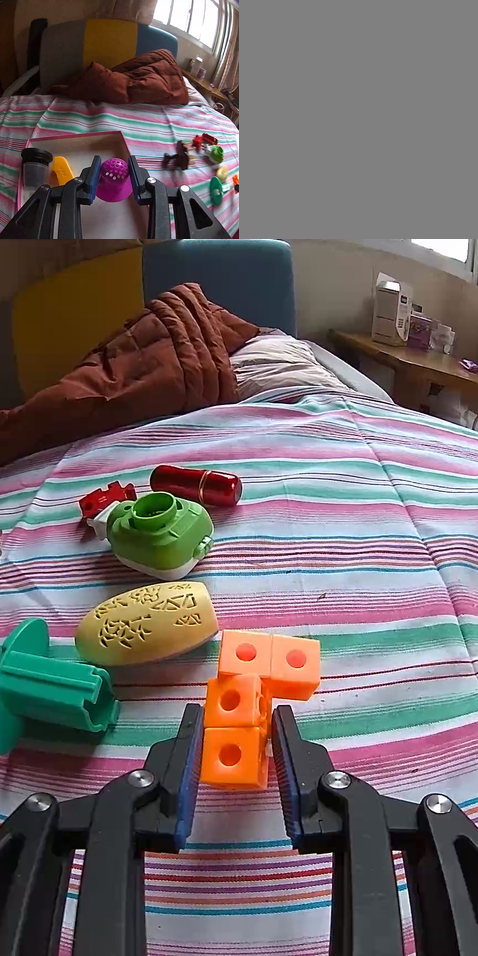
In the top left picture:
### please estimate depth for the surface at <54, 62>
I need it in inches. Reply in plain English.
In camera coordinates, the surface at <54, 62> has a depth of 27.1 inches.

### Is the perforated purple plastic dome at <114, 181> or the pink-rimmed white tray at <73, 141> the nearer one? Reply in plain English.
Of the perforated purple plastic dome at <114, 181> and the pink-rimmed white tray at <73, 141>, nearest the camera position is the perforated purple plastic dome.

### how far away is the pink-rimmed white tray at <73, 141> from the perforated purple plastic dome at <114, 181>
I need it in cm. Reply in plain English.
As the crow flies, the perforated purple plastic dome at <114, 181> to the pink-rimmed white tray at <73, 141> is 12.7 centimetres.

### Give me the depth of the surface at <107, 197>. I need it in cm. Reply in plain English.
The surface at <107, 197> lies at roughly 11.0 centimetres from the camera.

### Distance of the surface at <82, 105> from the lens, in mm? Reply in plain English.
The depth of the surface at <82, 105> is 313 millimetres.

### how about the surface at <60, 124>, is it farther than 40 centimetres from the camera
No

